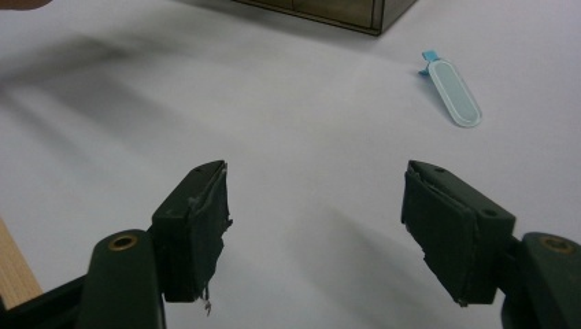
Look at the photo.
How far does pixel (26, 100) lie from the point of view of this shot? Answer: around 22.7 centimeters
distance pixel (332, 176) and pixel (144, 34) Answer: around 23.0 centimeters
What's the distance to pixel (206, 270) from the camera position? Answer: around 7.4 centimeters
Estimate the camera's range to pixel (363, 158). Answer: around 15.1 centimeters
Pixel (489, 62): more than 8 centimeters from the lens or not? Yes or no? Answer: yes
Based on this photo, what's the distance between pixel (26, 100) and pixel (489, 62)? Answer: around 32.9 centimeters
